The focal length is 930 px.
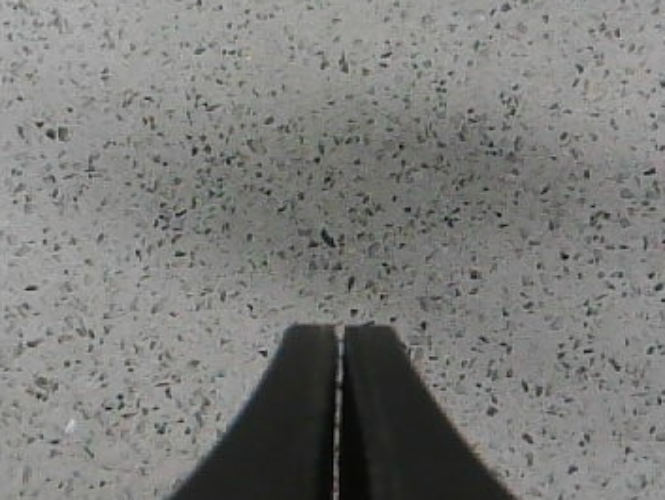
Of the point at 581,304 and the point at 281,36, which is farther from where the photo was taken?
the point at 281,36

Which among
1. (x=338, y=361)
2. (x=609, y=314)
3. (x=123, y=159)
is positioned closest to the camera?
(x=338, y=361)

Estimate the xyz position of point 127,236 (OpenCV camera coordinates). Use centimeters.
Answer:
(-5.7, -0.4, 25.7)

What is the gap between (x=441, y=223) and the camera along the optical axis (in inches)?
9.77

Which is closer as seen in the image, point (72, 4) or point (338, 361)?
point (338, 361)

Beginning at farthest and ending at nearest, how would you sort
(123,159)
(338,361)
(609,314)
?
(123,159)
(609,314)
(338,361)

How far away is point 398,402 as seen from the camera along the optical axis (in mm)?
93

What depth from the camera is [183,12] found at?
0.27m

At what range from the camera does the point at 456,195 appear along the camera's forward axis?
0.25 meters

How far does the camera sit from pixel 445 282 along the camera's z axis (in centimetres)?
24.6

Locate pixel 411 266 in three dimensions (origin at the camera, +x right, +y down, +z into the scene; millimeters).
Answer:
(21, 4, 247)

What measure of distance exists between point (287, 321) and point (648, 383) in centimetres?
9.3

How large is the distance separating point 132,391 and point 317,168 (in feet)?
0.25

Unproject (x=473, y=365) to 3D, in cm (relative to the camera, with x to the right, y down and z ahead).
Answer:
(3.6, 2.9, 24.1)

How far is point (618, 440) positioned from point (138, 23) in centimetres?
17.3

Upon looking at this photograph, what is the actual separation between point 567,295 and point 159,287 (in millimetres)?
108

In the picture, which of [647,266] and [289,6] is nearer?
[647,266]

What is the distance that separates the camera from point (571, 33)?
0.25 meters

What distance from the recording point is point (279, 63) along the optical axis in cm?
26.0

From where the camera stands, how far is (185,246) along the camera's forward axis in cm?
25.5

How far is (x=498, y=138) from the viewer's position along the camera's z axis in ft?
0.82

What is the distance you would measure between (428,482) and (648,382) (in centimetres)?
17.3

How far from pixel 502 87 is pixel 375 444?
183mm
